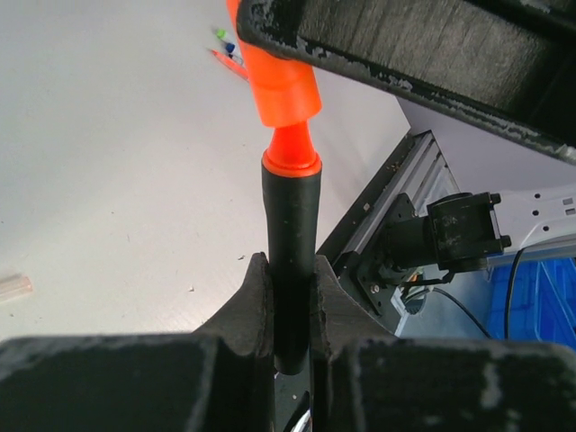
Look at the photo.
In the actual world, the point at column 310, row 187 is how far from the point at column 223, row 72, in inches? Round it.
~13 inches
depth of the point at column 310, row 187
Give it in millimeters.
Looks like 98 millimeters.
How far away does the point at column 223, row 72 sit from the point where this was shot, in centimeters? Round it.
Approximately 39 centimeters.
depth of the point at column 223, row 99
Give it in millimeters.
The camera is 385 millimeters from the point at column 223, row 99.
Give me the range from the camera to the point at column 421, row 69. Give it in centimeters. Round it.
Its depth is about 8 centimeters.
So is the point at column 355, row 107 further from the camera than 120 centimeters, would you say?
no
